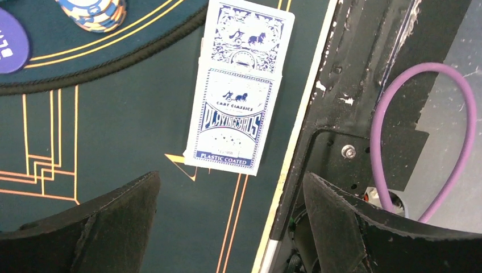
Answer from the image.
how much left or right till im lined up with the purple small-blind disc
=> left by 16.1 cm
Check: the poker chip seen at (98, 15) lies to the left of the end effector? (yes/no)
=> yes
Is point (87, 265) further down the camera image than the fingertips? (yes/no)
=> yes
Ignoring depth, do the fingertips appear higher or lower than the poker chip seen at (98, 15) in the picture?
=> lower
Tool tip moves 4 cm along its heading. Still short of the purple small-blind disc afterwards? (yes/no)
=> yes
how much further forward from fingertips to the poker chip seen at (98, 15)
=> about 9.4 cm
